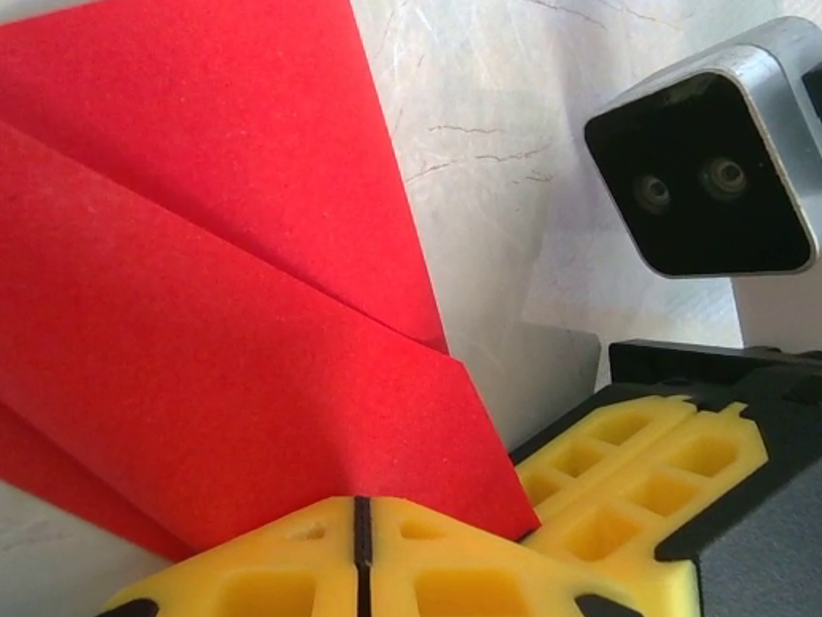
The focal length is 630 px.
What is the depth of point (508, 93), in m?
0.124
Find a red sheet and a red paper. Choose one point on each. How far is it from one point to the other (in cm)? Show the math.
Red sheet: pixel (195, 88), depth ≈ 7.2 cm
Red paper: pixel (227, 394), depth ≈ 7.6 cm
Difference in the image plane ≈ 3.6 cm
Depth difference = 7.6 − 7.2 = 0.4 cm
Total distance = √(difference in the image plane² + depth difference²) = √(3.6² + 0.4²) = 3.6 cm
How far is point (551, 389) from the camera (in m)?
0.147
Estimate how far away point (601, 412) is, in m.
0.135
